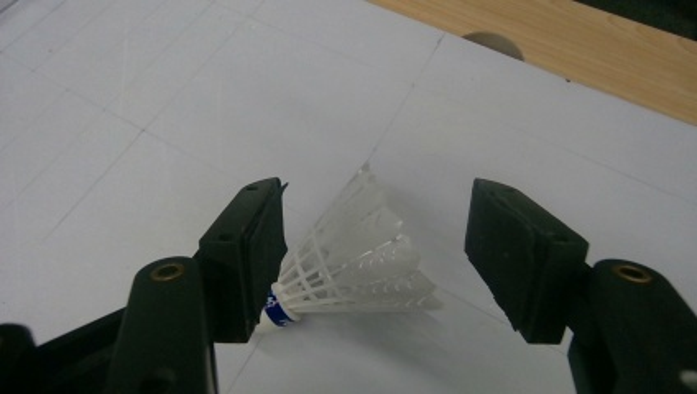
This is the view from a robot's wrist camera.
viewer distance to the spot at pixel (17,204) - 0.180 meters
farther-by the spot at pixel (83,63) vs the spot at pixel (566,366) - 0.062 meters
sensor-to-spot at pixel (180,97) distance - 0.206 meters
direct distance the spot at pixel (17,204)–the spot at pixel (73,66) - 0.090 meters
